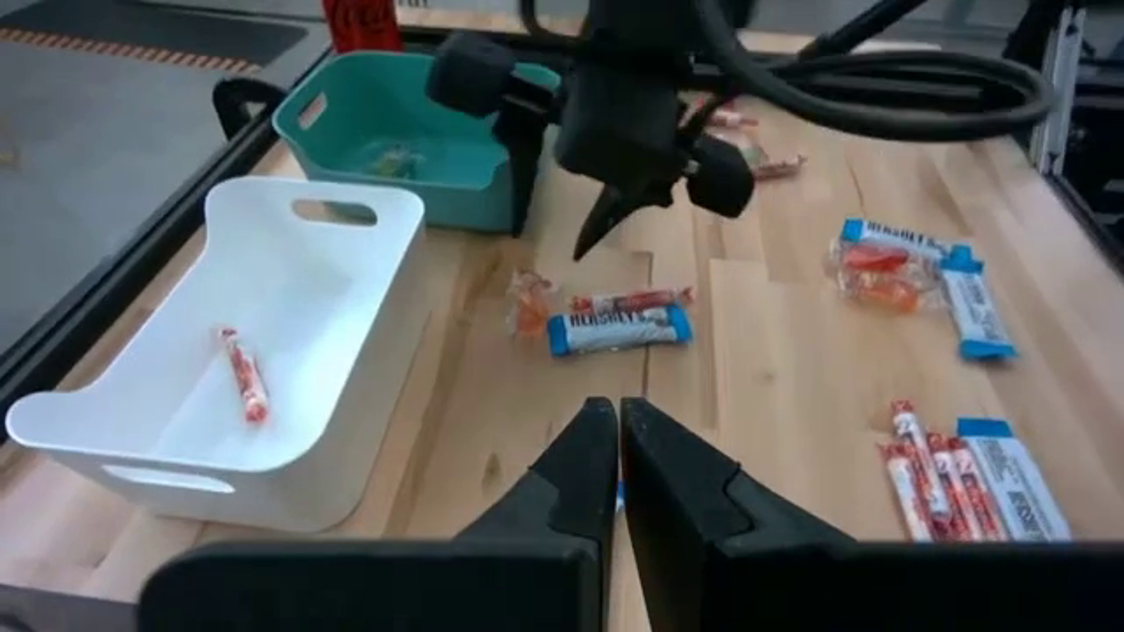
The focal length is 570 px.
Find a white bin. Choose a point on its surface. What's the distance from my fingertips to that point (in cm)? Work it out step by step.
Where the fingertips would meet: at (619, 420), depth ≈ 11.0 cm
White bin: at (306, 281), depth ≈ 39.7 cm
Ahead = object depth - fingertip depth = 39.7 - 11.0 = 28.7 cm
Right of the fingertips ≈ -19.3 cm
Down from the fingertips ≈ -4.7 cm
Straight-line distance = √(ahead² + right² + down²) = √(28.7² + (-19.3)² + (-4.7)²) = 34.9 cm
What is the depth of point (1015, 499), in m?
0.300
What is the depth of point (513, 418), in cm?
33.9
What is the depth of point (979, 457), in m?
0.317
